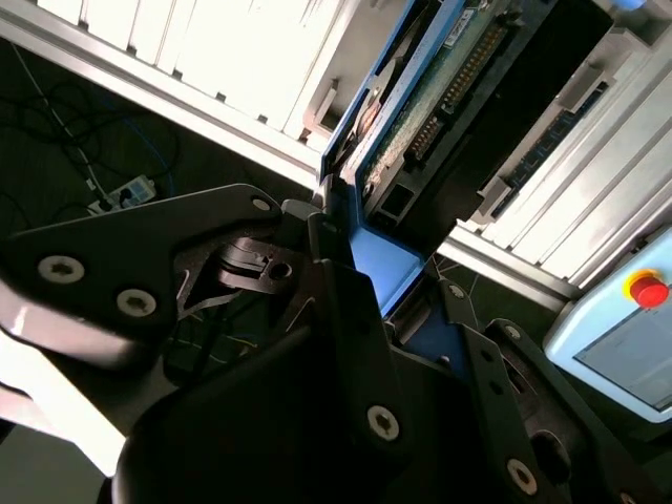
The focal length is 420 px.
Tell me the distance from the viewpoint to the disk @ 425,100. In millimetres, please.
128

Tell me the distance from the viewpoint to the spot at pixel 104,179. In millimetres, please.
1294

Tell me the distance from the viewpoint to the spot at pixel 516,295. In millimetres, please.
1517

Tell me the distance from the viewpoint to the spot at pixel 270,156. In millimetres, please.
388

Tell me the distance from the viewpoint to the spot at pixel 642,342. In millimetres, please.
452

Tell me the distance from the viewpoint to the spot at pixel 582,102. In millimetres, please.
329

